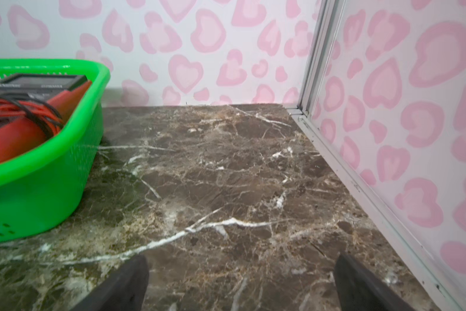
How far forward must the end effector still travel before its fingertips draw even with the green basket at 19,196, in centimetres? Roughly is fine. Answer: 6 cm
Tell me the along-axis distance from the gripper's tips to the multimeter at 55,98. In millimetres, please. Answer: 143 mm
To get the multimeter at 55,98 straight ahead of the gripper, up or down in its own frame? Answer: Up
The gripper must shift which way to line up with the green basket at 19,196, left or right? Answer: Left
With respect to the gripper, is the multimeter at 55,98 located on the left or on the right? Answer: Left
